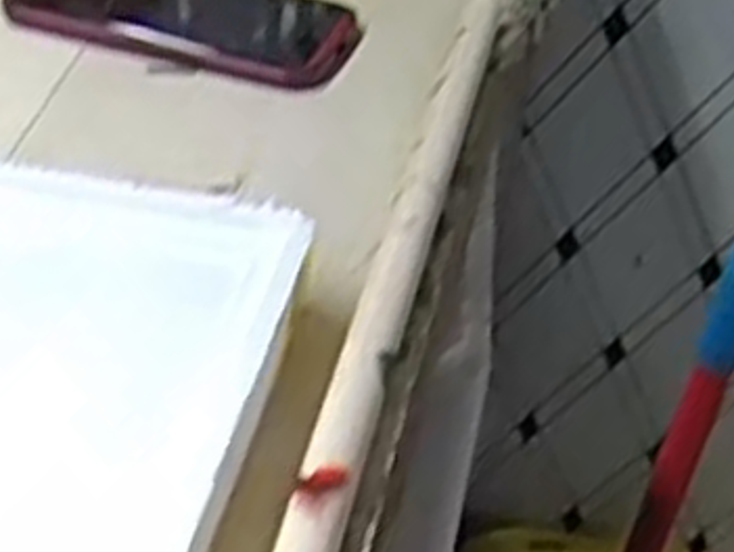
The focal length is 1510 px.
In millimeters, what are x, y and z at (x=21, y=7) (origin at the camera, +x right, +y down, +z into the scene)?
(-171, -133, 736)

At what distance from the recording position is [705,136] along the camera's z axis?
1.154 metres

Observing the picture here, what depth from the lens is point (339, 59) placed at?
0.718 m

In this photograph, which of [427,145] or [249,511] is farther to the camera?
[427,145]

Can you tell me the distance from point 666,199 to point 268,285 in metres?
0.719

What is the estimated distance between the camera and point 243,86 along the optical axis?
696mm

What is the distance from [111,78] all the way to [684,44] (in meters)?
0.542

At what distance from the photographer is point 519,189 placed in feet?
3.929

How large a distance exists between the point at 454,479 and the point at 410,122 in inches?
11.84

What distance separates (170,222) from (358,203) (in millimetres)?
98

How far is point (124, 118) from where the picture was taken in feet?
2.218

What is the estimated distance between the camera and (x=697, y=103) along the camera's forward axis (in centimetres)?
113.6

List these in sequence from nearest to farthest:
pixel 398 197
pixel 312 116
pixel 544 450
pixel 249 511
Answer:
1. pixel 249 511
2. pixel 398 197
3. pixel 312 116
4. pixel 544 450

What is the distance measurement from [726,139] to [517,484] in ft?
1.232

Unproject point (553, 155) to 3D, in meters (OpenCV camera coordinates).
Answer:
(0.144, -0.093, 1.177)

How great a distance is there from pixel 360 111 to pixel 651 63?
0.503 metres

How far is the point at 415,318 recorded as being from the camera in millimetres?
566

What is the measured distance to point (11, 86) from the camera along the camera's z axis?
0.684 m

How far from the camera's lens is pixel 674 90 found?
1.133 metres

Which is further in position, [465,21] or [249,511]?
[465,21]

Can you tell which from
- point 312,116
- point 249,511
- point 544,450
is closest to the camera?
point 249,511

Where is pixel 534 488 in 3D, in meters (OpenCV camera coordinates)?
(0.148, 0.189, 1.356)
